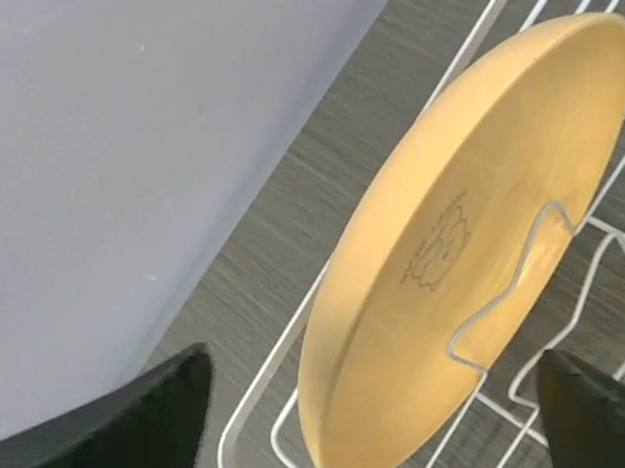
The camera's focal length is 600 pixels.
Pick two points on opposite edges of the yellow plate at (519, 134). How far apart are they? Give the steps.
Actual size ≈ 15.5 cm
Opposite edges: (313, 459), (594, 14)
Size in pixels = √((594 - 313)² + (459 - 14)²) = 526 px
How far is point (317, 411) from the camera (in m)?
0.171
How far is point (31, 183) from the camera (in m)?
0.291
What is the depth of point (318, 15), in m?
0.375
